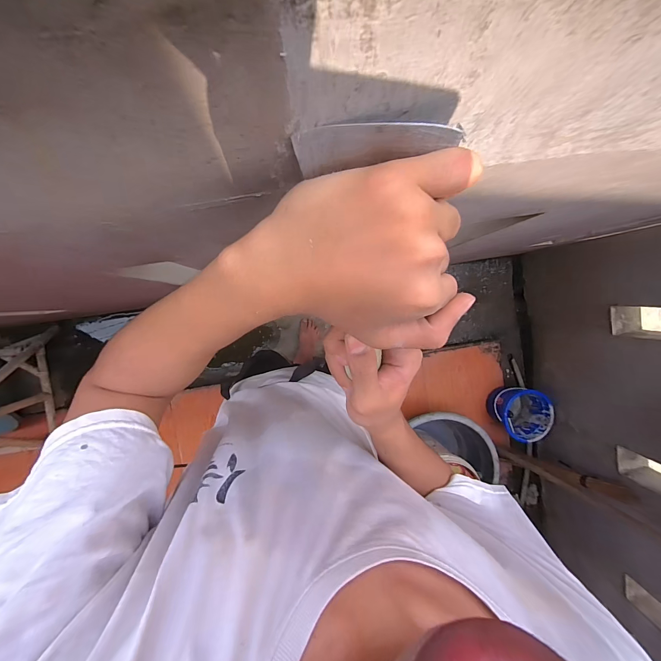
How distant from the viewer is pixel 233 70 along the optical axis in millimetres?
98

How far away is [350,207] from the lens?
0.14 meters

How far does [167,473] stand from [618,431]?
1.55m

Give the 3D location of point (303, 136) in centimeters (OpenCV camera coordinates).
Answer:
(-1.2, -8.5, 14.2)

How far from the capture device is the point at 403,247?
0.14 metres

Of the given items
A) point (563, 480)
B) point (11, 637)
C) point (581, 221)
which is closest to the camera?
point (11, 637)

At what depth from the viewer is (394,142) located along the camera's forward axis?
14.1cm

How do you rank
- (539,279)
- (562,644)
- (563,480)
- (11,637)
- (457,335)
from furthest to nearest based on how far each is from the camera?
(457,335) > (539,279) > (563,480) > (562,644) > (11,637)

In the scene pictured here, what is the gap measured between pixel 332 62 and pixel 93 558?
25.3cm

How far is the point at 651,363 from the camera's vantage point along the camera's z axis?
3.426ft

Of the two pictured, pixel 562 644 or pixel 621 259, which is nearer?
pixel 562 644

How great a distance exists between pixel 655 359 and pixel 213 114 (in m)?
1.40

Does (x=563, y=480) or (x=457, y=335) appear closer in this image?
(x=563, y=480)

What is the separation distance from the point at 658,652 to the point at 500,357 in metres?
1.22

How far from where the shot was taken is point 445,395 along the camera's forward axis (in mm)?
1689

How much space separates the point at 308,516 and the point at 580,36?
0.958 feet

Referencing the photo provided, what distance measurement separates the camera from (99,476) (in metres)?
0.21

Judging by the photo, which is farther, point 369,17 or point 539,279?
point 539,279

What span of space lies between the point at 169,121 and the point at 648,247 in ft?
4.55

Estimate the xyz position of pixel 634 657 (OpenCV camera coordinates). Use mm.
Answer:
(189, 203, 205)

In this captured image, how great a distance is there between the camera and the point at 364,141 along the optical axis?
0.14 m

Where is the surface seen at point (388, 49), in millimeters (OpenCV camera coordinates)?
(18, -86, 99)

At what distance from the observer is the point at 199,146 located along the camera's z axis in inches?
5.50
